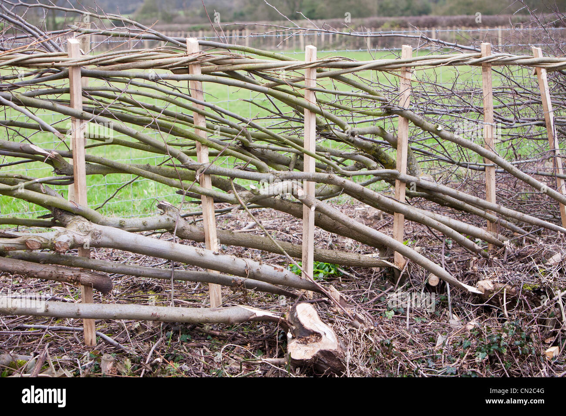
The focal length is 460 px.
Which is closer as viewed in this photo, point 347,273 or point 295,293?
point 295,293

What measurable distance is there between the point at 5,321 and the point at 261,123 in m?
2.94

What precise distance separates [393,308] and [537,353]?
90 cm

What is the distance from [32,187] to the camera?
96.7 inches

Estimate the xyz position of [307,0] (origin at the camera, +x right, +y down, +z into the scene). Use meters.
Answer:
(0.91, -7.65, 16.84)

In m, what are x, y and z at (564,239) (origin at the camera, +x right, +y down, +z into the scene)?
(2.13, 0.24, 3.46)

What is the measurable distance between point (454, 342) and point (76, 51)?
2774mm

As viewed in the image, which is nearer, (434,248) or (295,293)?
(295,293)

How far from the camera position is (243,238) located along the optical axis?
3.16 metres

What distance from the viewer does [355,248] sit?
410cm

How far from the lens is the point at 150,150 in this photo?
116 inches

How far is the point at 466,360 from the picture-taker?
268cm

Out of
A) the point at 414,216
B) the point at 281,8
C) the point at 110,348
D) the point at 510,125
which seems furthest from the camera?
the point at 281,8

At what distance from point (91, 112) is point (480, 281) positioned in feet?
9.20

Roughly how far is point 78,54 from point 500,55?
2724 mm

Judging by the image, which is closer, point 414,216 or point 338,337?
point 338,337

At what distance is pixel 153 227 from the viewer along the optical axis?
2.81 meters

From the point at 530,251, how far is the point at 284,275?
1.87m

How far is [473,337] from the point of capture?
9.23 feet

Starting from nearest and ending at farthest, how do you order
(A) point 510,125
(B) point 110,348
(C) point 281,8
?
(B) point 110,348, (A) point 510,125, (C) point 281,8

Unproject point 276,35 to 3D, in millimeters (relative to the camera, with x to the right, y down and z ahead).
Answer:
(-61, -1549, 4105)

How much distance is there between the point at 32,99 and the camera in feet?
8.33

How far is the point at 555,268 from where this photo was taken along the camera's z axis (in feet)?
10.1
